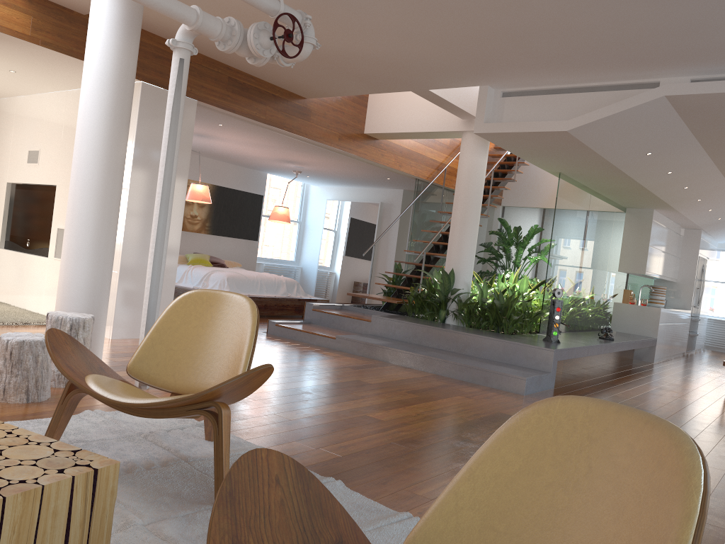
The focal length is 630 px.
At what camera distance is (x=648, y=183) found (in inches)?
292

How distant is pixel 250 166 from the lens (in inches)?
434

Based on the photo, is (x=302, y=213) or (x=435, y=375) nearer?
(x=435, y=375)

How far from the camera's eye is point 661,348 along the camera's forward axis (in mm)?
9583

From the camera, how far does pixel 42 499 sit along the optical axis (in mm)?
1061

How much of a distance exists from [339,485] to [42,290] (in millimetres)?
4849

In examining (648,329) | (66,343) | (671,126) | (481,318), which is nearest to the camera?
(66,343)

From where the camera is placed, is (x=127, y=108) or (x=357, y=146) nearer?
(x=127, y=108)

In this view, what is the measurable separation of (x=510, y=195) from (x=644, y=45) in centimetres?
700

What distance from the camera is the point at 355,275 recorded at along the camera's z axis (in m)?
11.9

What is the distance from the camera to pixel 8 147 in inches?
272

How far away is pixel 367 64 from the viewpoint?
18.5 feet

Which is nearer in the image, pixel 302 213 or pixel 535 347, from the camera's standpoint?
pixel 535 347

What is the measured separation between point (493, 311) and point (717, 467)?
126 inches

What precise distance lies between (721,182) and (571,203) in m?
2.02

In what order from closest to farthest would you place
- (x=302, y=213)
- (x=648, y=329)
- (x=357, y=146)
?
(x=357, y=146) < (x=648, y=329) < (x=302, y=213)

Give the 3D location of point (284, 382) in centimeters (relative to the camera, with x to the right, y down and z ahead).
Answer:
(-58, 81, 463)

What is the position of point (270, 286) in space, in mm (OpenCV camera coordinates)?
(-1351, 214, 9251)

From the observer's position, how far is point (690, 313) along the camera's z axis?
1125cm

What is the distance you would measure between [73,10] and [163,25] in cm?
69

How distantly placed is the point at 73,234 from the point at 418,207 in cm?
603

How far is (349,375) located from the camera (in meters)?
5.21

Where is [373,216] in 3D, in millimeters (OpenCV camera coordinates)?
(205, -1039, 11741)
